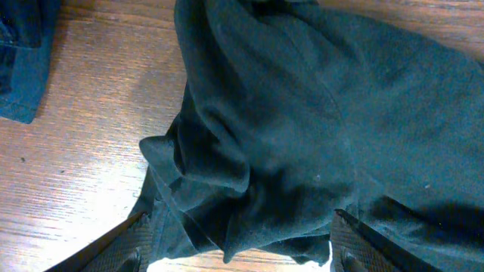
In the gripper's forward direction, the gap from the tips to the black cloth @ 328,122 measures 62 mm.
With respect to the gripper tips, the lateral displacement of the black cloth @ 328,122 is 51 mm right.
Depth aside, aligning with the dark cloth @ 27,22 needs a move of 102 mm left and 70 mm up.
